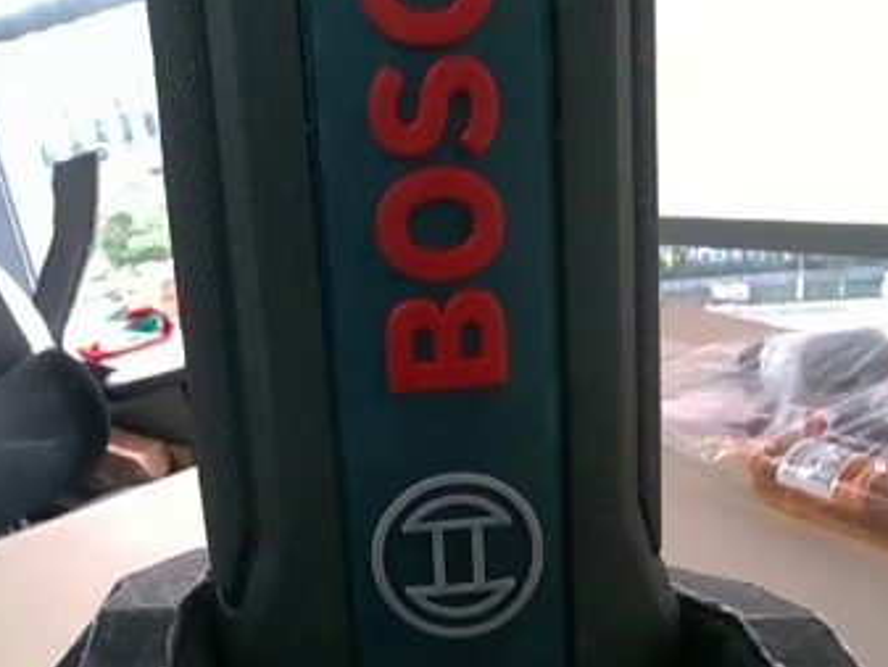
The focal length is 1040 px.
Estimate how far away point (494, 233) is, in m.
0.065
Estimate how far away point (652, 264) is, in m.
0.070
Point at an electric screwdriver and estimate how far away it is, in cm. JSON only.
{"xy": [401, 35], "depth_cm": 6.2}
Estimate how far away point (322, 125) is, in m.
0.063
